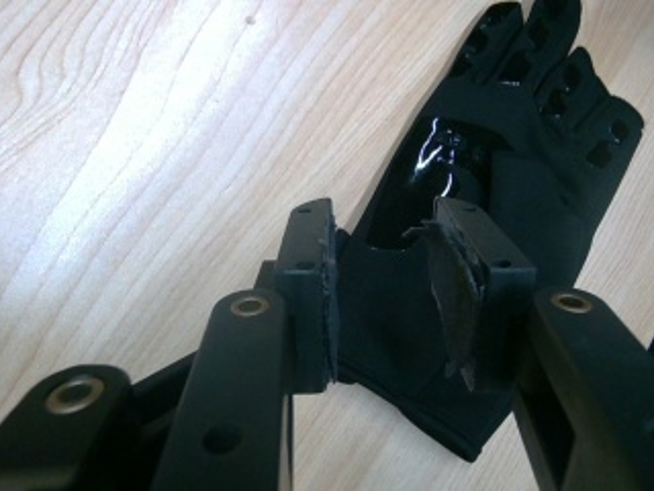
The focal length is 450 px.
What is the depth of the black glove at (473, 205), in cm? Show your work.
Actual span ≈ 9.3 cm
Edges: (391, 164), (583, 260)
Span in the image = √((583 − 391)² + (260 − 164)²) = 215 px
Distance = focal length × actual span ÷ span in the image = 450 × 9.3 ÷ 215 = 19.5 cm
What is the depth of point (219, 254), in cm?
17.5
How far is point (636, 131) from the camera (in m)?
0.208
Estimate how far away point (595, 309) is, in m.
0.075
